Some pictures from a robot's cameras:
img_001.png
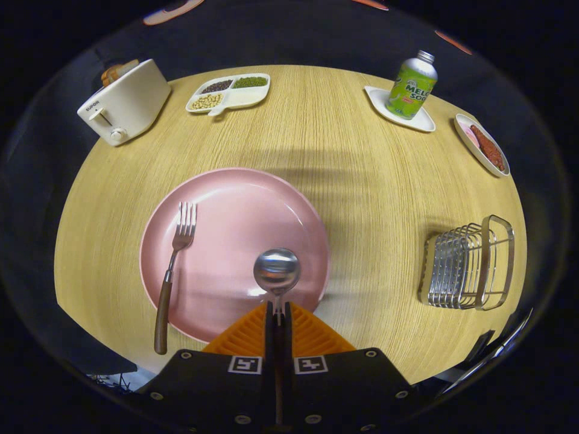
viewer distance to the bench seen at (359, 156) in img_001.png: 25.7 cm
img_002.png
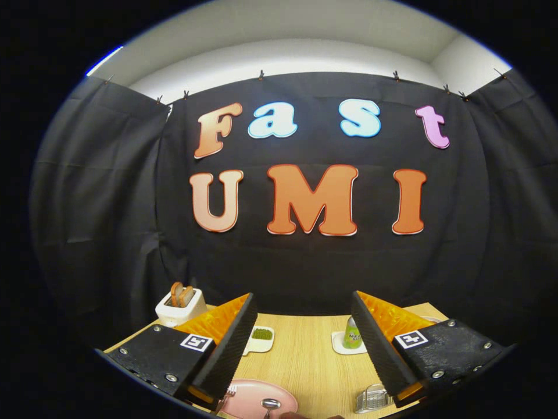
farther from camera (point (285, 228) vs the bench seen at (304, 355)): point (285, 228)
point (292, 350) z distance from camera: 44.2 cm
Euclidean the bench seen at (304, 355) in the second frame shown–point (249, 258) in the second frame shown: 51.8 cm
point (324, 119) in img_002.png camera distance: 72.9 cm
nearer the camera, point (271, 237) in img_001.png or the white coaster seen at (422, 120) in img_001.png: point (271, 237) in img_001.png
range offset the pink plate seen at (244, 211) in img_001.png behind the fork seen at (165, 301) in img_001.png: 6.6 cm
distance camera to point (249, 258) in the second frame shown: 81.1 cm
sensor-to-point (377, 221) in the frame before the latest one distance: 22.4 cm
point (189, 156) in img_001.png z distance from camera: 26.5 cm
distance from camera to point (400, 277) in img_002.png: 65.5 cm
